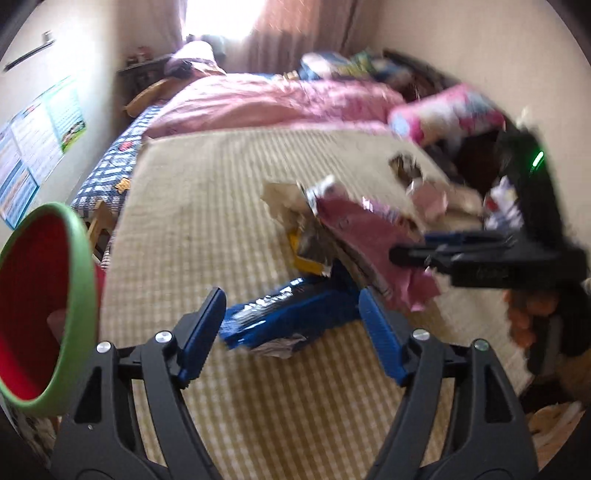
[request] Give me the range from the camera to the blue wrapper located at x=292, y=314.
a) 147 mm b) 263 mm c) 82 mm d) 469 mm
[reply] a) 147 mm
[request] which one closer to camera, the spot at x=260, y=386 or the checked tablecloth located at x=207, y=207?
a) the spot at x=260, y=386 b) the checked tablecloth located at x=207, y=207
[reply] a) the spot at x=260, y=386
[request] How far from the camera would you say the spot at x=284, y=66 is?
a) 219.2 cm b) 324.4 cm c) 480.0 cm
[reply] a) 219.2 cm
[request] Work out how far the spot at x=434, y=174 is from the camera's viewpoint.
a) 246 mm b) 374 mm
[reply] b) 374 mm
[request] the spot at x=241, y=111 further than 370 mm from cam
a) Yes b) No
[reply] a) Yes
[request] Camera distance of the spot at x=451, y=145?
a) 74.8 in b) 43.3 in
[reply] b) 43.3 in
